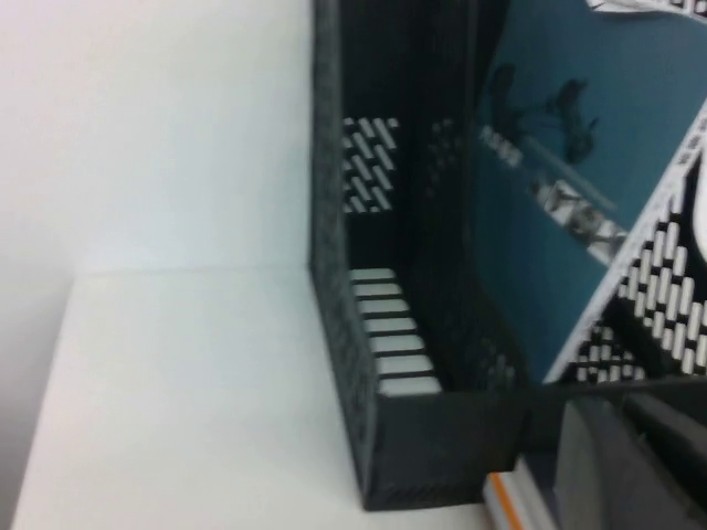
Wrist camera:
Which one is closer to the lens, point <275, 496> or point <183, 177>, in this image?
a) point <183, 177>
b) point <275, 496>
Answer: b) point <275, 496>
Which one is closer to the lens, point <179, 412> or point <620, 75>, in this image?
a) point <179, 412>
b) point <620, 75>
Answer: b) point <620, 75>
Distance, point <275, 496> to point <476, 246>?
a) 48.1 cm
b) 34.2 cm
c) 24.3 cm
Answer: c) 24.3 cm
